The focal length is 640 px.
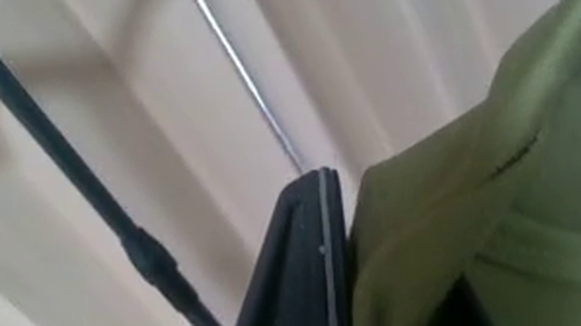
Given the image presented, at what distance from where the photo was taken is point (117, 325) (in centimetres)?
86.3

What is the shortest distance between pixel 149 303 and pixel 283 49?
1.367ft

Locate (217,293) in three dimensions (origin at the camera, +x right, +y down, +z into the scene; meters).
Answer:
(-0.101, 0.182, 0.875)

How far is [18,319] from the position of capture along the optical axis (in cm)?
78.8

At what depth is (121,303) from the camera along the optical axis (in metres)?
0.856

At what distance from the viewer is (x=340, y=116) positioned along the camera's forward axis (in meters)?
0.760

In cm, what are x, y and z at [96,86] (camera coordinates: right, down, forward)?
(-21.2, -8.1, 71.4)

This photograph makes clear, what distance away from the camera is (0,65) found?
492 millimetres

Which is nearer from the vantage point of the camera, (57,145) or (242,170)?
(57,145)

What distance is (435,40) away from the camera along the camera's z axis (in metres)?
0.784

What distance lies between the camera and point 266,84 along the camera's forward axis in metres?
0.705

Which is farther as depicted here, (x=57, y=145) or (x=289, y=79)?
(x=289, y=79)

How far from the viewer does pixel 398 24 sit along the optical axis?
765 millimetres

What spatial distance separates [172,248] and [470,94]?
1.418 feet

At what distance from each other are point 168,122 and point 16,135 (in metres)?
0.169

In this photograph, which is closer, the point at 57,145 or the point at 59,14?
the point at 57,145

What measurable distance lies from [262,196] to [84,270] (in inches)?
9.75

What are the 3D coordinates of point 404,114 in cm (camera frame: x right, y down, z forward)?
(14.4, -6.0, 81.6)

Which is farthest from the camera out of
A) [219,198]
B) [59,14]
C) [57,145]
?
[219,198]

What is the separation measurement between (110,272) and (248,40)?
1.203 ft

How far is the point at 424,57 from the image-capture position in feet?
2.597

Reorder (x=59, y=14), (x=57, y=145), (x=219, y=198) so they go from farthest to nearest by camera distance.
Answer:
(x=219, y=198) > (x=59, y=14) > (x=57, y=145)

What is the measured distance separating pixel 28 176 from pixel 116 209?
239 millimetres
